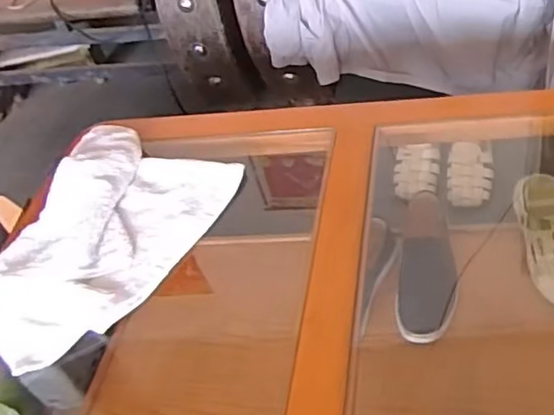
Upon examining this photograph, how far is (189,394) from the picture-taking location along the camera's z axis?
1043 mm

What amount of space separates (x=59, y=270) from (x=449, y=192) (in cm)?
71.3

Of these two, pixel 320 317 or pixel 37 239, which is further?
pixel 37 239

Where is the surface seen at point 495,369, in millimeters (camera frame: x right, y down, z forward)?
(341, 254, 920)

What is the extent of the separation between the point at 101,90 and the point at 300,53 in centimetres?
77.0

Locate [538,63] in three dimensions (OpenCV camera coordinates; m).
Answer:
(0.574, -0.315, 1.216)

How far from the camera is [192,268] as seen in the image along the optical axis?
1163 mm

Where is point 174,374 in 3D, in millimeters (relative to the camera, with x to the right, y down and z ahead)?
(-147, 256, 1045)

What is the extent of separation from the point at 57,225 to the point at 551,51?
0.905 metres

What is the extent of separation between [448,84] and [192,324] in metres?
0.730

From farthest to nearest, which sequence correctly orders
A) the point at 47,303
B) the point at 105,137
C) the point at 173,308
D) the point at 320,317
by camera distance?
1. the point at 173,308
2. the point at 105,137
3. the point at 47,303
4. the point at 320,317

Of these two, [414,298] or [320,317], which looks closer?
[320,317]

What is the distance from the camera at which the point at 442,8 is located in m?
1.147

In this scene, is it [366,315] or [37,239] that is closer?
[37,239]

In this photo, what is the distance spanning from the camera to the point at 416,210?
3.365ft

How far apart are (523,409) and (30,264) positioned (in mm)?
709

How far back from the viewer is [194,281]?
45.60 inches

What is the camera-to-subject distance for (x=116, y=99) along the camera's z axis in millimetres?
1866

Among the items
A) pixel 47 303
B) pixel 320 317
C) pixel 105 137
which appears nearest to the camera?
pixel 320 317

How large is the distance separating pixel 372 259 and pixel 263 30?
56.3 centimetres

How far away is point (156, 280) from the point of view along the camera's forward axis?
73.8 centimetres

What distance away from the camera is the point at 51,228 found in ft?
2.593

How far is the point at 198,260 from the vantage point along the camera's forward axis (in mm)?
1154
